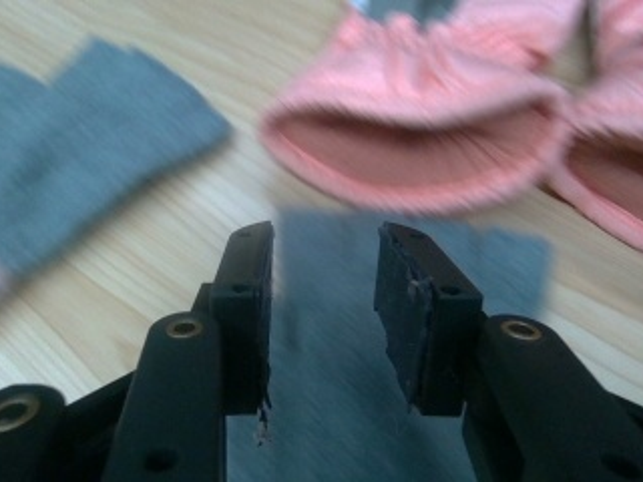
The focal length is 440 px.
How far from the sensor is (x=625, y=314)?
6.40 inches

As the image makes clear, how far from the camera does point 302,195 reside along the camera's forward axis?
0.18 metres

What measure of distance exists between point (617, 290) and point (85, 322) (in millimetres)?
191

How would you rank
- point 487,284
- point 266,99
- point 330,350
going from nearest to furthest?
point 330,350 < point 487,284 < point 266,99

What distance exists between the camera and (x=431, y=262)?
0.278 ft

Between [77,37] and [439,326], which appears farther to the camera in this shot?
[77,37]

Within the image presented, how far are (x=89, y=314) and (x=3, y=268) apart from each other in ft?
0.11

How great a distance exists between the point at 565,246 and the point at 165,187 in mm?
158

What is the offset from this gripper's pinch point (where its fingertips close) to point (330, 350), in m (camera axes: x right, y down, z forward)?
(0.004, 0.024, 0.011)

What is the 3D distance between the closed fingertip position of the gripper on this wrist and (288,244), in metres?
0.04

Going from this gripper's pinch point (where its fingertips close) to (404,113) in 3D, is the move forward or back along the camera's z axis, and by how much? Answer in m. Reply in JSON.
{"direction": "forward", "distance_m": 0.024}

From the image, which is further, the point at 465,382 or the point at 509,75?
the point at 509,75

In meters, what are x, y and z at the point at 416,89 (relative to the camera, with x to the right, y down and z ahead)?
(0.030, -0.048, 0.140)

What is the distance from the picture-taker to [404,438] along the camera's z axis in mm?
112

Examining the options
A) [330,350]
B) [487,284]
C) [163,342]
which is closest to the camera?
[163,342]

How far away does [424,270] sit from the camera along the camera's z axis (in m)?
0.08

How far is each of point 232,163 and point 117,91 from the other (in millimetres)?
62

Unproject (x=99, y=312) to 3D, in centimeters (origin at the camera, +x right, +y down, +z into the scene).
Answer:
(-7.9, 2.5, 14.8)

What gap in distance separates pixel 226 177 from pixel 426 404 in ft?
0.42

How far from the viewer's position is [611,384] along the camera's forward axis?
15.1cm

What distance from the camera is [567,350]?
0.07 metres

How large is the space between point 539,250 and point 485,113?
49mm

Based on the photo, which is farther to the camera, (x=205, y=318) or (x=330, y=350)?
(x=330, y=350)

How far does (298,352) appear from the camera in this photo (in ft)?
0.41

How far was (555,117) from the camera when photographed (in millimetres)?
145

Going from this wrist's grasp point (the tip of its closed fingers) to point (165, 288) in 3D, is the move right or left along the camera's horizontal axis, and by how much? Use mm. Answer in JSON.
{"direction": "left", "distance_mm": 55}

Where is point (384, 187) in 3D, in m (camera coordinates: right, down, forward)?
(0.023, -0.020, 0.164)
